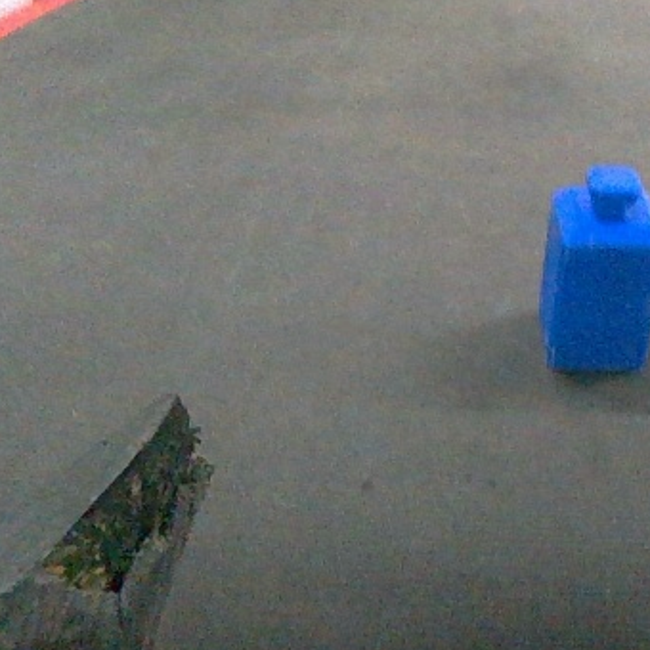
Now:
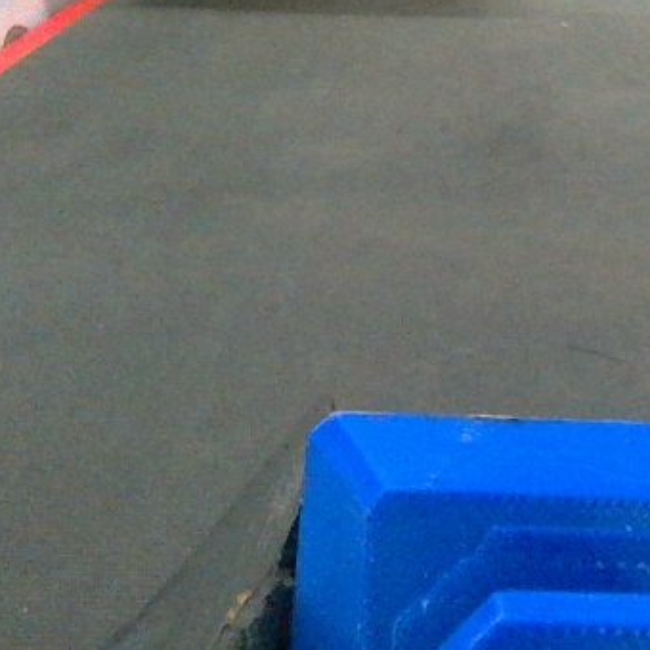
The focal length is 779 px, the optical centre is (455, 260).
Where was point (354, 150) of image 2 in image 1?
[379, 82]
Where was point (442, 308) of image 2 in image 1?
[471, 197]
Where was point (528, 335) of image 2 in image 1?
hidden
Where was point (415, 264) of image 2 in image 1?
[443, 166]
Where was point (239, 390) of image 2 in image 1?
[277, 254]
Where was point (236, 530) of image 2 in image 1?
on the gripper
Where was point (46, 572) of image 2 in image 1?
[96, 384]
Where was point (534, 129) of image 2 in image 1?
[552, 70]
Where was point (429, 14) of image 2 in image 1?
out of view
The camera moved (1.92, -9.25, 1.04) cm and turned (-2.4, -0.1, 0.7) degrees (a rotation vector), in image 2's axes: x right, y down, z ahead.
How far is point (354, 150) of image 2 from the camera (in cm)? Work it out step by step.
In image 1: (379, 82)
Lens distortion: small
With the camera's turn undone = (379, 82) rotated by (2.4, 0.1, -0.7) degrees = (377, 48)
Disparity in y = 48 - 150 = -102 px
Pixels from centre = 48 - 260 = -212 px
Depth = (focal length * move down - pixels from centre * move ahead) / disparity = (779 * (-9.25) - (-212) * 1.04) / (-102) = (-7205.75 - (-220.48)) / (-102) = -6985.27 / (-102) = 68.5 cm
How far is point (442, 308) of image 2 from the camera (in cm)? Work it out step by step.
In image 1: (471, 197)
Lens distortion: small
With the camera's turn undone = (471, 197) rotated by (2.4, 0.1, -0.7) degrees = (471, 164)
Disparity in y = 164 - 308 = -144 px
Pixels from centre = 164 - 260 = -96 px
Depth = (focal length * move down - pixels from centre * move ahead) / disparity = (779 * (-9.25) - (-96) * 1.04) / (-144) = (-7205.75 - (-99.84)) / (-144) = -7105.91 / (-144) = 49.3 cm
